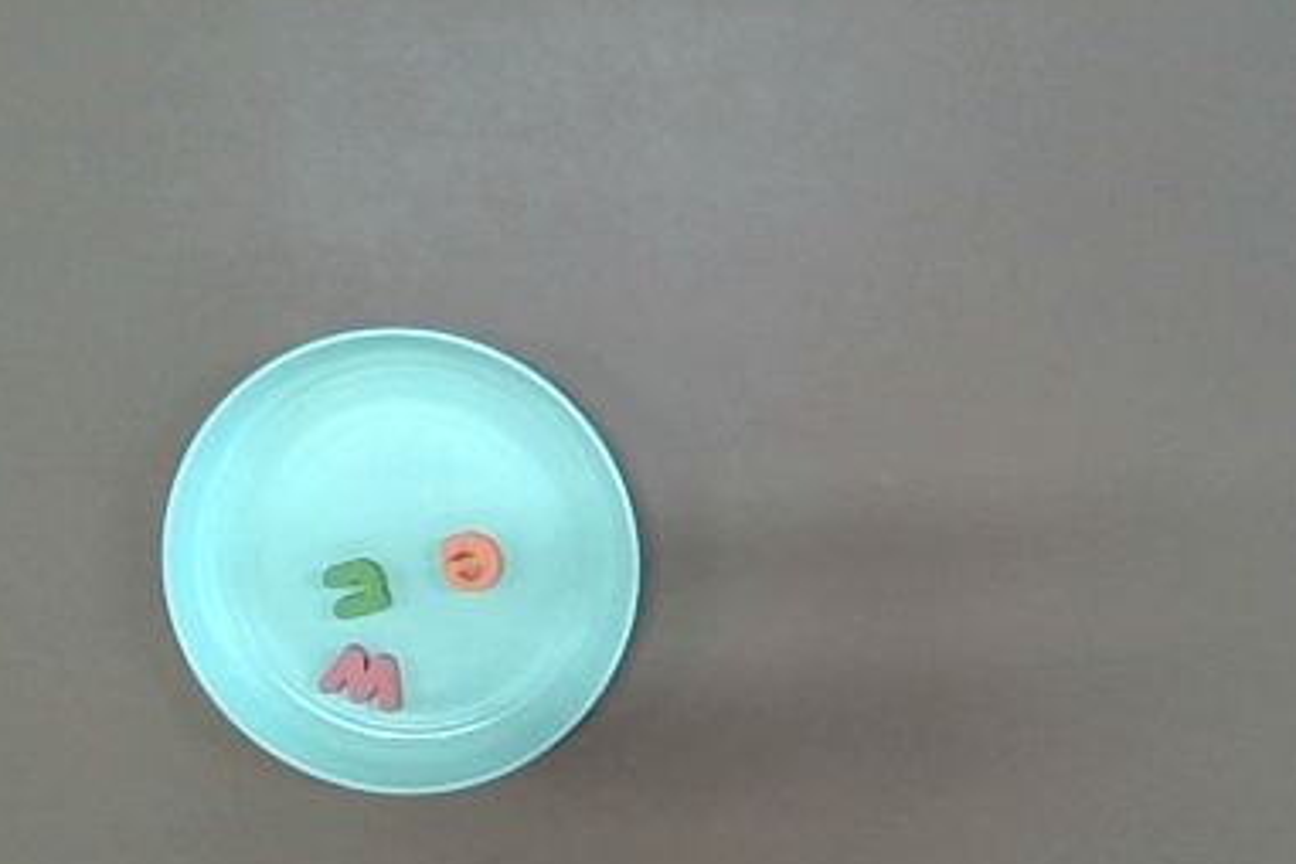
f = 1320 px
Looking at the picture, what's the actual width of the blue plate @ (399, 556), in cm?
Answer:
Approx. 19.7 cm
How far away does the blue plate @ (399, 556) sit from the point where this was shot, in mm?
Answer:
Approx. 567 mm
